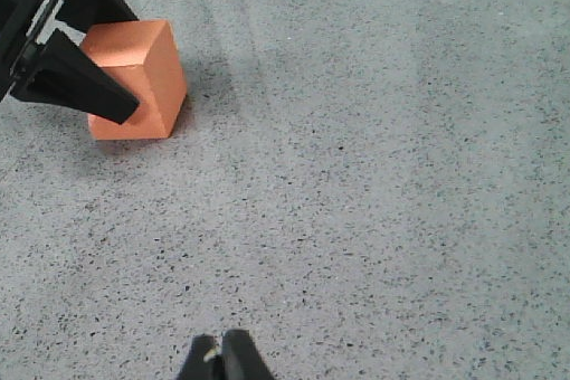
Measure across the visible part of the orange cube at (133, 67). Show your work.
Physical span ≈ 8.3 cm
Edges: (129, 21), (141, 138)
Span in pixels = sqrt((141 - 129)^2 + (138 - 21)^2) = 118 px
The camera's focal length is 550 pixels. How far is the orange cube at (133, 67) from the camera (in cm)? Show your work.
Distance = focal length * physical span / span in pixels = 550 * 8.3 / 118 = 38.7 cm
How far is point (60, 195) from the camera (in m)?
0.38
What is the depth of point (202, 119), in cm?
40.9
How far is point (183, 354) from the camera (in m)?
0.27
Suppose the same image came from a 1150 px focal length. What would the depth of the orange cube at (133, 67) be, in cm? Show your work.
Distance = focal length * physical span / span in pixels = 1150 * 8.3 / 118 = 80.9 cm
